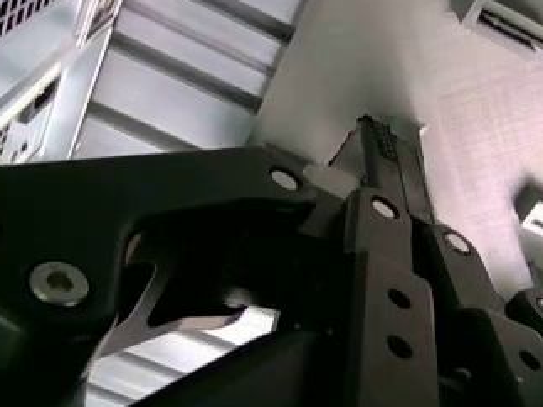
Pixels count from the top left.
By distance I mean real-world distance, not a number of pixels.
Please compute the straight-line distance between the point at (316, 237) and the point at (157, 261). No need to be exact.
3 cm.
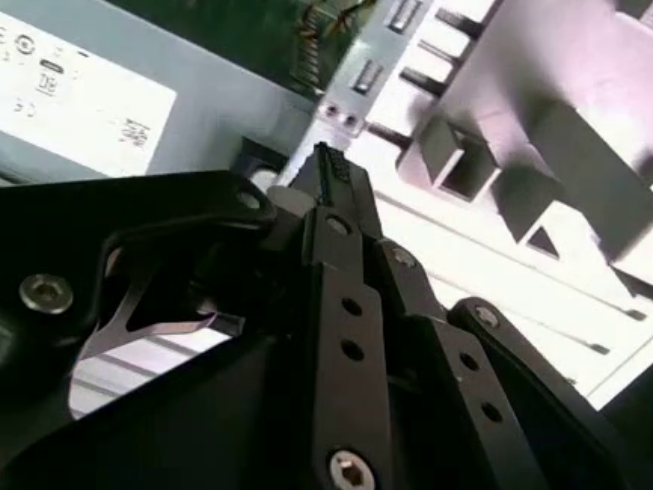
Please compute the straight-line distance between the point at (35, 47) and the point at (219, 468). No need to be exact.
18 cm.
